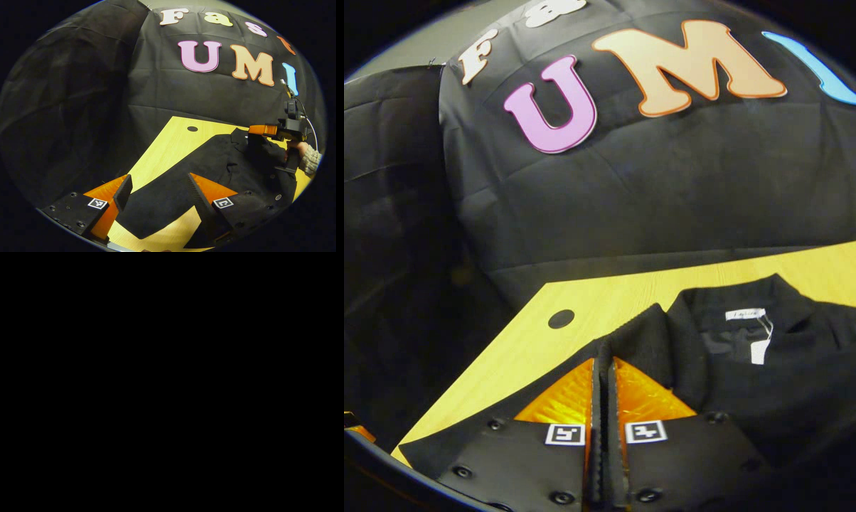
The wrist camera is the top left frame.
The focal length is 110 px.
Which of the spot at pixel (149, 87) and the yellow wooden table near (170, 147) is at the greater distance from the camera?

the spot at pixel (149, 87)

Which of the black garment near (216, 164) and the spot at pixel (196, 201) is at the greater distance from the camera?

the black garment near (216, 164)

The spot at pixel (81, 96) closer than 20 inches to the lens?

yep

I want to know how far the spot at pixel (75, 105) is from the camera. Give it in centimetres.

31.4 centimetres

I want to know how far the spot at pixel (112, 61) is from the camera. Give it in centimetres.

47.4 centimetres

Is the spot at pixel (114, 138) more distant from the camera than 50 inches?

nope

